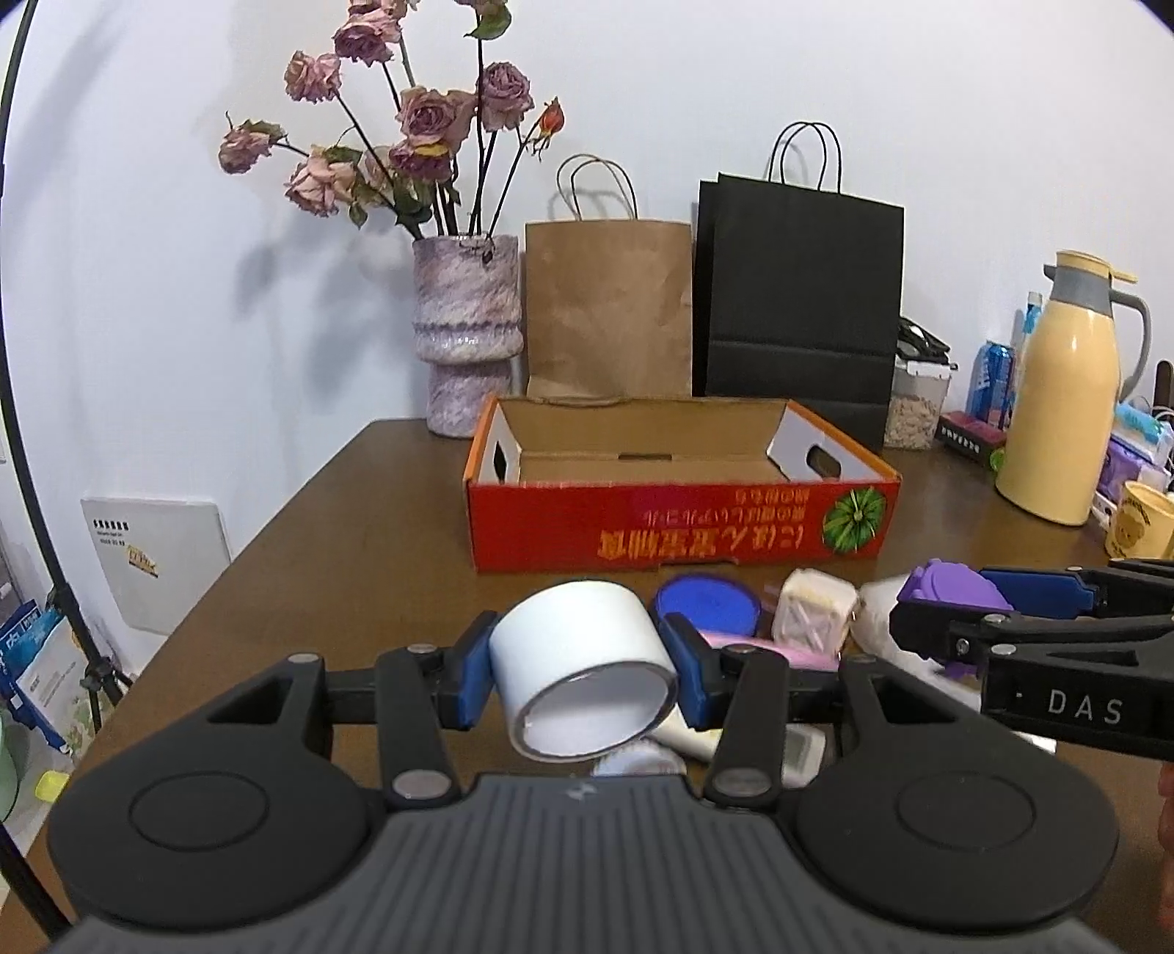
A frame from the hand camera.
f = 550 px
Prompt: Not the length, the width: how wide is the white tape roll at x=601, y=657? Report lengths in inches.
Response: Probably around 1.5 in.

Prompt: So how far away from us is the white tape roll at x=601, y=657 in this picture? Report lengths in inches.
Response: 4.4 in.

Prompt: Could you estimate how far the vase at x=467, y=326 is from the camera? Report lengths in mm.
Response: It's 578 mm away.

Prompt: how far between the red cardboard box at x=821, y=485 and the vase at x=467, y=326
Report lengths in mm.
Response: Roughly 407 mm.

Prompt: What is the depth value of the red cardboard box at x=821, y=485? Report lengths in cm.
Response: 36.9 cm from the camera.

